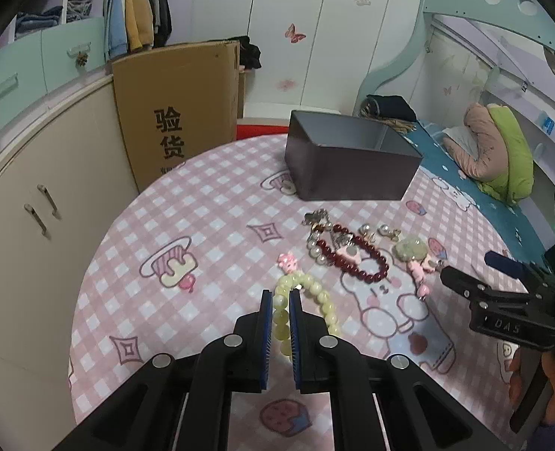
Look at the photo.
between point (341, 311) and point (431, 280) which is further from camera Point (431, 280)
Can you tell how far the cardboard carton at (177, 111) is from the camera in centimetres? Approximately 71.2 cm
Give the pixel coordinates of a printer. Not in view
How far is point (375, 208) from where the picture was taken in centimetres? Approximately 25.6 cm
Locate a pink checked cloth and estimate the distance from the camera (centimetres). Not found
